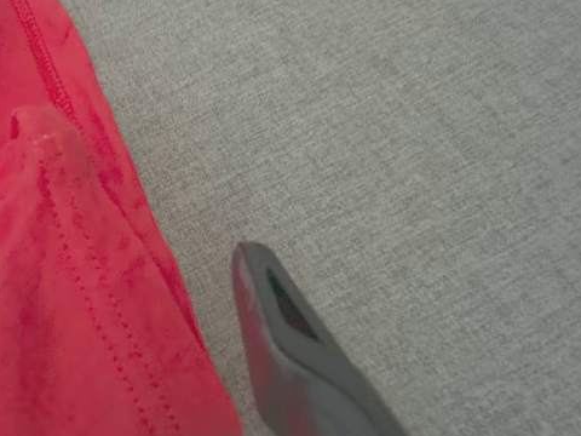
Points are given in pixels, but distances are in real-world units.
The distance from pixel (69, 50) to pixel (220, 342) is eleven centimetres.
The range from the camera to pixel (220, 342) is fourteen centimetres.
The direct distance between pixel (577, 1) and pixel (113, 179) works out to fourteen centimetres.
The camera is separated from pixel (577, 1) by twenty centimetres.
